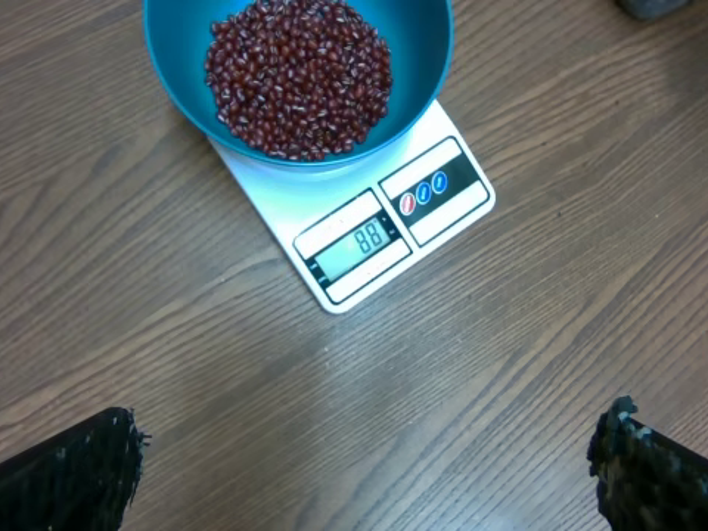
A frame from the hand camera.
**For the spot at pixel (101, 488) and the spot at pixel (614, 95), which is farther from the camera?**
spot at pixel (614, 95)

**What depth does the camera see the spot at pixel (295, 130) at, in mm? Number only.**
307

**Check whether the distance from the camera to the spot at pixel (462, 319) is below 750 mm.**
Yep

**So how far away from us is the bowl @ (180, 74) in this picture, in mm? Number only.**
280

